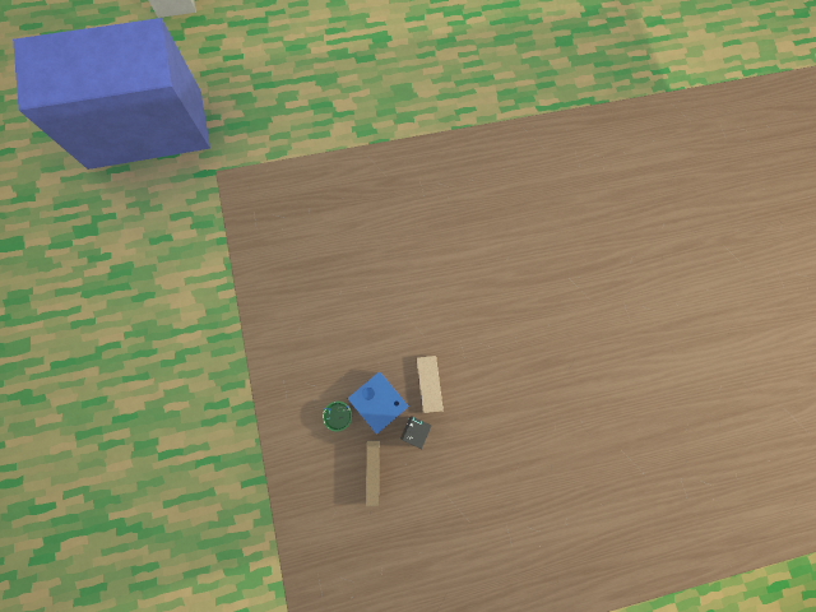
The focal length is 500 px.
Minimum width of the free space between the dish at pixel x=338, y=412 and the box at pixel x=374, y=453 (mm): 41
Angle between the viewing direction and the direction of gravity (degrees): 13
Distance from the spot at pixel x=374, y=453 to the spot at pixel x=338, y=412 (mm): 97
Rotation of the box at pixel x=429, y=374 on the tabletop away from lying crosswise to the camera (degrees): 83
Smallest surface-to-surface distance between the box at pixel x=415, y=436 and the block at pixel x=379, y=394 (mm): 15
